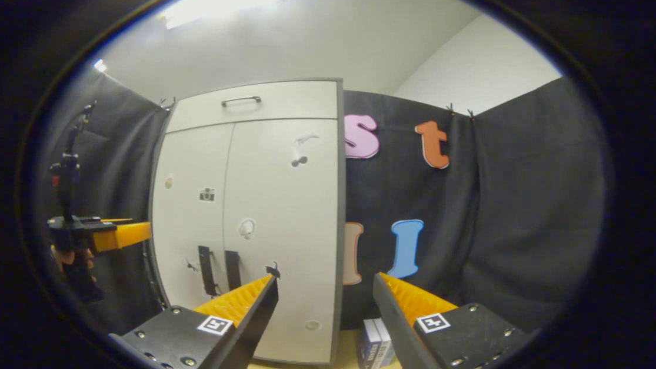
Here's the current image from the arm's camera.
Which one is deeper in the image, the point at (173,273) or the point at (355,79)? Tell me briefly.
It would be the point at (355,79).
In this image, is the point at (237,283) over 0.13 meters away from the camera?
yes
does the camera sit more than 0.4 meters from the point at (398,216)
yes
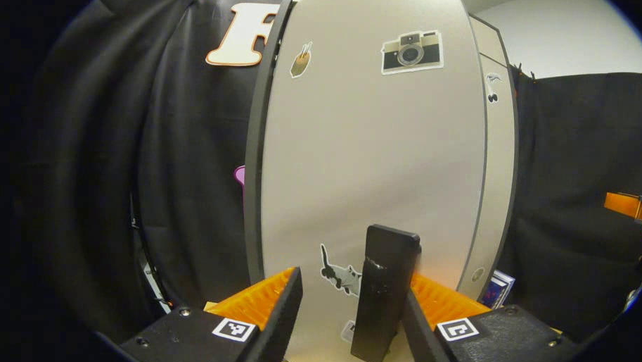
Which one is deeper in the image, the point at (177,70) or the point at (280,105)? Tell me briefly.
It would be the point at (177,70).
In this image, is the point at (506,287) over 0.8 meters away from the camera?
no
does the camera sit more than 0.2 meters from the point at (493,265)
yes
